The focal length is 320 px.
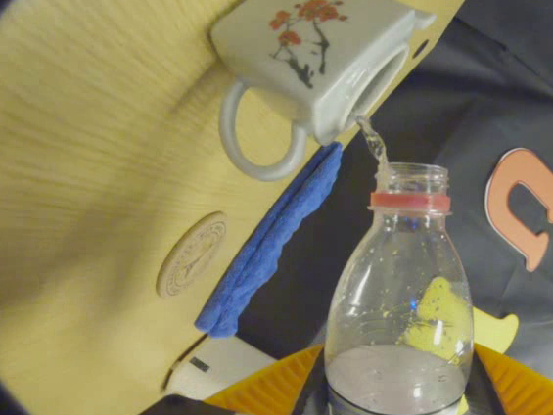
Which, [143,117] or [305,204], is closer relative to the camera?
[143,117]

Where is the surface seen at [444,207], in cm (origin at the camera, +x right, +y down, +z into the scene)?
(6.0, 0.0, 10.2)

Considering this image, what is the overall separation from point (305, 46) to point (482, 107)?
2.808 ft

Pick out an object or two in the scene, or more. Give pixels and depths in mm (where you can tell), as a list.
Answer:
- white square ceramic teapot (310, 52): 110 mm
- clear plastic water bottle (400, 320)

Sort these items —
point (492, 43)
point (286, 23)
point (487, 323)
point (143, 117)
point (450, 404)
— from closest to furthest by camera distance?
point (450, 404) < point (286, 23) < point (143, 117) < point (487, 323) < point (492, 43)

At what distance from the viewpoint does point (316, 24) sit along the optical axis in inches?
4.37

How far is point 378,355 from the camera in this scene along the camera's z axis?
3.67 inches

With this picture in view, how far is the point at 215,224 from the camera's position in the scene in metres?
0.307

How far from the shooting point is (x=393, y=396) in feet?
0.280

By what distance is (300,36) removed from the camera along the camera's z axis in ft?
0.367

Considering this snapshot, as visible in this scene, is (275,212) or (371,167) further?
(371,167)

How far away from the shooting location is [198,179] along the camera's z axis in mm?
245

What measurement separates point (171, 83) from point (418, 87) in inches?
30.50

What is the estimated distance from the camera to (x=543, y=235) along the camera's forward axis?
65.3cm

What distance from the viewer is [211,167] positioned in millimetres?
252

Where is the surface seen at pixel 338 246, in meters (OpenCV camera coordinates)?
(0.132, 0.096, 0.672)

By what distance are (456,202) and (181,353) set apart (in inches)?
27.95

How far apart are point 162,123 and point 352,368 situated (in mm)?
162
